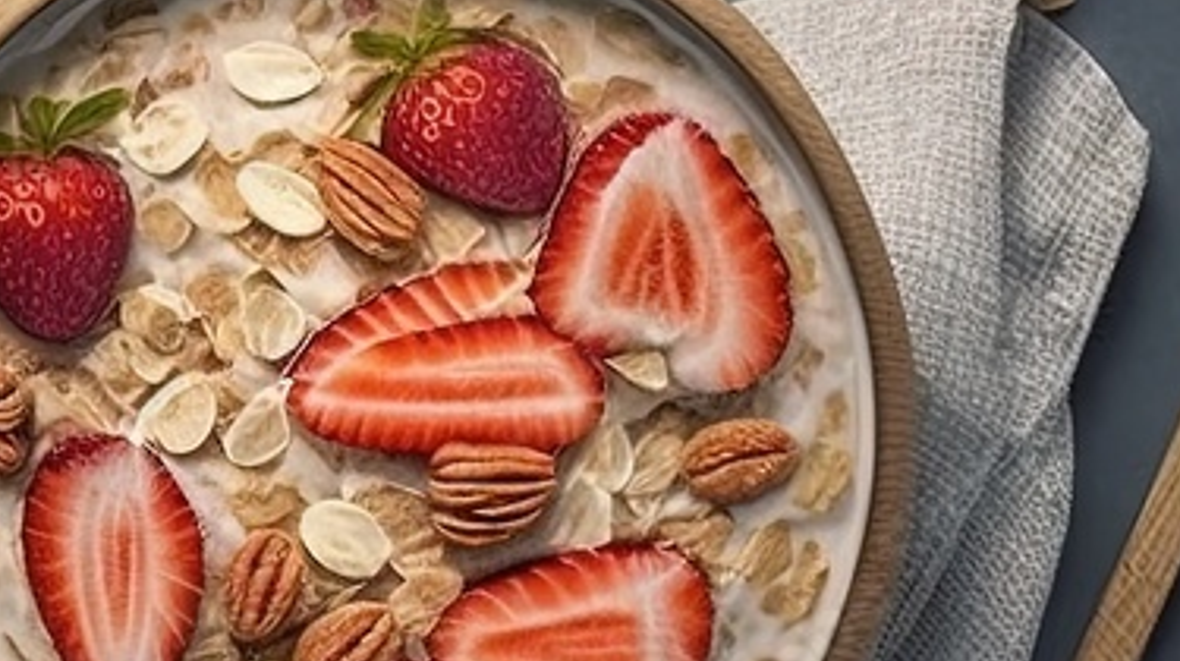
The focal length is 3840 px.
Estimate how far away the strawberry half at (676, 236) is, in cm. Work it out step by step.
Edge pixels: (671, 111), (673, 387)
True span ~ 3.8 cm
Span in pixels = sqrt((673 - 671)**2 + (387 - 111)**2) = 276 px
Depth = focal length * true span / span in pixels = 3840 * 3.8 / 276 = 52.9 cm
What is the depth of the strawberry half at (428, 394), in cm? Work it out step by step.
Edge pixels: (286, 398), (607, 388)
True span ~ 4.5 cm
Span in pixels = sqrt((607 - 286)**2 + (398 - 388)**2) = 321 px
Depth = focal length * true span / span in pixels = 3840 * 4.5 / 321 = 53.8 cm
